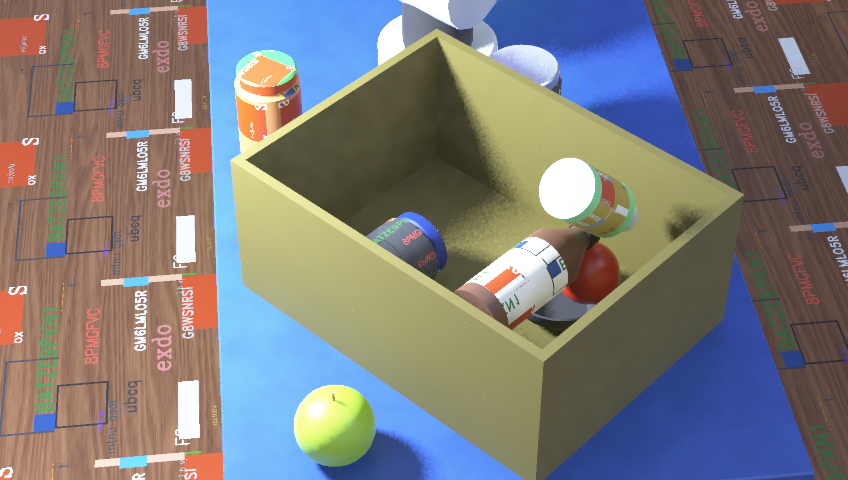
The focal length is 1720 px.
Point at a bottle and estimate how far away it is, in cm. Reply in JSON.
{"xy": [587, 198], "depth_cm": 158.9}
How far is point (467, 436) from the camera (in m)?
1.639
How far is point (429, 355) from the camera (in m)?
1.612
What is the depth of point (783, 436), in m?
1.647
